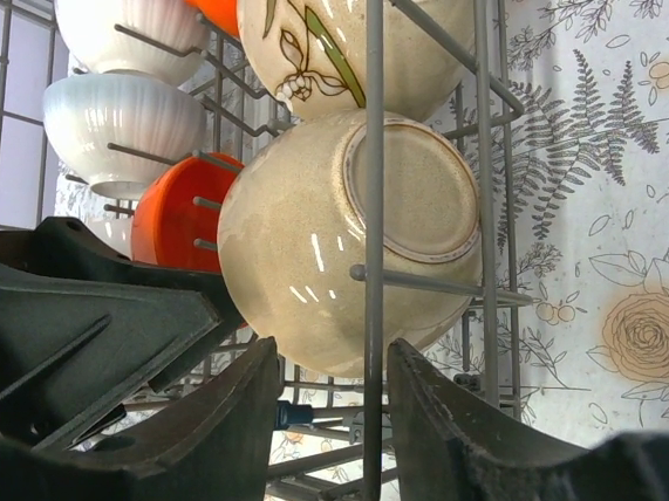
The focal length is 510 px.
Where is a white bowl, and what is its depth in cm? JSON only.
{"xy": [123, 110], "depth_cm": 34.5}
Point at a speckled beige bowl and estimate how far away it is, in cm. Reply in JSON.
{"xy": [293, 215], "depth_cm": 18.2}
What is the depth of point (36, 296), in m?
0.17
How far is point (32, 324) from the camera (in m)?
0.17
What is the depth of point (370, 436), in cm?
13.3
